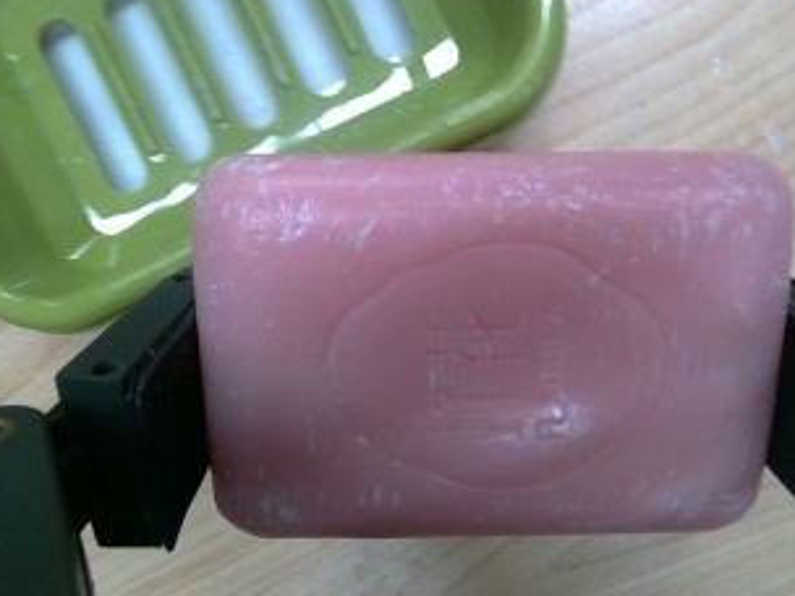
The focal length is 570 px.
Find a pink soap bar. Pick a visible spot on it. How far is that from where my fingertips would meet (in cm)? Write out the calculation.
Where the fingertips would meet: pixel (464, 320), depth: about 11.4 cm
Pink soap bar: pixel (490, 317), depth: about 7.0 cm
Ahead = object depth - fingertip depth = 7.0 - 11.4 = -4.4 cm
Right of the fingertips: about 0.0 cm
Down from the fingertips: about -0.3 cm
Straight-line distance = sqrt(ahead^2 + right^2 + down^2) = sqrt((-4.4)^2 + 0.0^2 + (-0.3)^2) = 4.4 cm
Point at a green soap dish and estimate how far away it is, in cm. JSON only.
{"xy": [66, 84], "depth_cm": 13.0}
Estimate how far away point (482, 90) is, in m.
0.11
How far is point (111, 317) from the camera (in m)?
0.11
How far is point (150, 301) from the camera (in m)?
0.08
